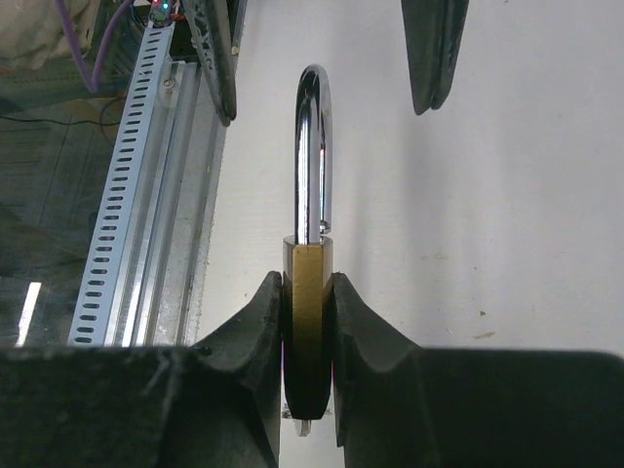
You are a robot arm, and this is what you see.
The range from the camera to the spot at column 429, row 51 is 11.5 centimeters.
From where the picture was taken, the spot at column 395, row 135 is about 34.6 centimeters away.
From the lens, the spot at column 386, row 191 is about 33.1 centimeters away.
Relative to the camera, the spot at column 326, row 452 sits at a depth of 27.9 centimeters.
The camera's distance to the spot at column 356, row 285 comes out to 31.2 centimeters.
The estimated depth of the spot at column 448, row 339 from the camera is 28.7 centimeters.
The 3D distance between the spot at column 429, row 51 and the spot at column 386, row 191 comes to 21.8 centimeters.
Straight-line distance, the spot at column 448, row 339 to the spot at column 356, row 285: 8.2 centimeters.
